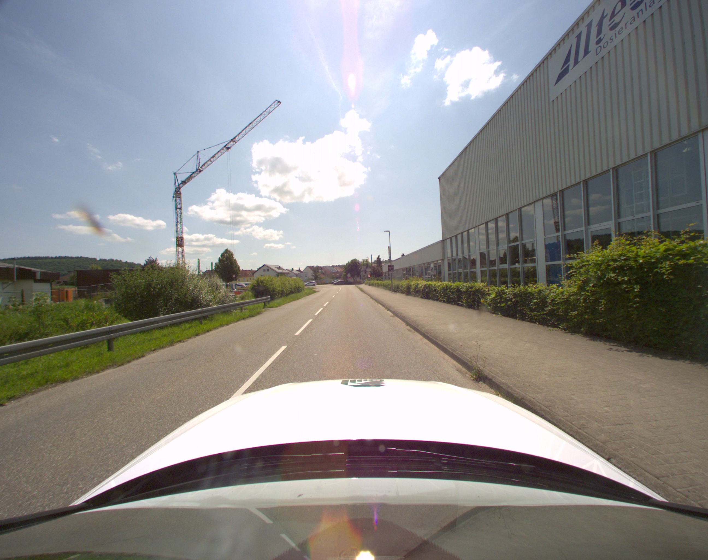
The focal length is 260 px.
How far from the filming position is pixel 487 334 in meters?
6.00

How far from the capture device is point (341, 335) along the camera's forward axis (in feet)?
24.1

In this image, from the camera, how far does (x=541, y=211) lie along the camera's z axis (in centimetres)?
1058

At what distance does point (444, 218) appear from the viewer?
67.9 ft

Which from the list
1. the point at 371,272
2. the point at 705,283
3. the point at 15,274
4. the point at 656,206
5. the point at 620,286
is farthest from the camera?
the point at 371,272

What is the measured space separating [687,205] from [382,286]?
108 ft

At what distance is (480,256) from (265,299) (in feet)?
46.5

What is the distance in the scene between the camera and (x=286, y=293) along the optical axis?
31025mm

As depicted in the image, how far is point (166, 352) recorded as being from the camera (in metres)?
6.63

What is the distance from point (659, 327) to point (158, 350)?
402 inches

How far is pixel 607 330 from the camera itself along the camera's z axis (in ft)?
16.4

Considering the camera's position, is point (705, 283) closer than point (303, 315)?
Yes

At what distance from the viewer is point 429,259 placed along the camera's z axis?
2467 cm

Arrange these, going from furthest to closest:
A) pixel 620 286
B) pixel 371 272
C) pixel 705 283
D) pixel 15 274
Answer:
pixel 371 272, pixel 15 274, pixel 620 286, pixel 705 283

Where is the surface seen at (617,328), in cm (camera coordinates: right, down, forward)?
(463, 89, 476)

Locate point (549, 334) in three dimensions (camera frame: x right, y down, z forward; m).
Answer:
(4.01, 1.16, 5.59)

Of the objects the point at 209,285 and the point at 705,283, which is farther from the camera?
the point at 209,285

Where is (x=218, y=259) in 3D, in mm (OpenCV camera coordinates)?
(-37373, -4944, 70353)

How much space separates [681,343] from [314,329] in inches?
298

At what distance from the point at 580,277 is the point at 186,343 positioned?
9838 millimetres

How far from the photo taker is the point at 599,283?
16.7ft

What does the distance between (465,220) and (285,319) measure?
1276 centimetres

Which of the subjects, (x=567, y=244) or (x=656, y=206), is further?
(x=567, y=244)
